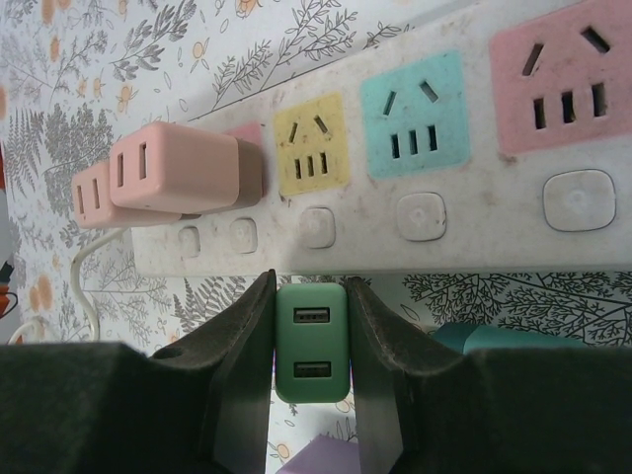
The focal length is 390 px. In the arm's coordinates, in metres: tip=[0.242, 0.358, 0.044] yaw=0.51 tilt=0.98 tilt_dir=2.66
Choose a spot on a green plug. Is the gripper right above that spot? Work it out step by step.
Green plug: at (311, 341)
Going straight down, the gripper lands at: (318, 284)
Gap right in the image ≈ 0.012 m
Gap up in the image ≈ -0.015 m
Image right, in the arm's axes = (cos(yaw), sin(yaw)) = (cos(0.51), sin(0.51)) = (0.873, 0.488)
Image up, in the arm's axes = (-sin(yaw), cos(yaw)) = (-0.488, 0.873)
Move = gap right × image right + gap up × image up = 0.012 × (0.873, 0.488) + (-0.015) × (-0.488, 0.873) = (0.018, -0.007) m
New position = tip + move = (0.242, 0.358) + (0.018, -0.007) = (0.260, 0.351) m
Length of the move = √(0.018² + (-0.007)²) = 0.019 m
Lined up (within 0.02 m)? 0.019 < 0.02, so yes
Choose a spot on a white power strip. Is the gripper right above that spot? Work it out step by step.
White power strip: at (474, 222)
Going straight down, the gripper lands at: (318, 284)
Gap right in the image ≈ 0.058 m
Gap up in the image ≈ 0.026 m
Image right, in the arm's axes = (cos(yaw), sin(yaw)) = (cos(0.51), sin(0.51)) = (0.873, 0.488)
Image up, in the arm's axes = (-sin(yaw), cos(yaw)) = (-0.488, 0.873)
Move = gap right × image right + gap up × image up = 0.058 × (0.873, 0.488) + 0.026 × (-0.488, 0.873) = (0.038, 0.051) m
New position = tip + move = (0.242, 0.358) + (0.038, 0.051) = (0.280, 0.409) m
Length of the move = √(0.038² + 0.051²) = 0.064 m
Lined up (within 0.02 m)? 0.064 ≥ 0.02, so no
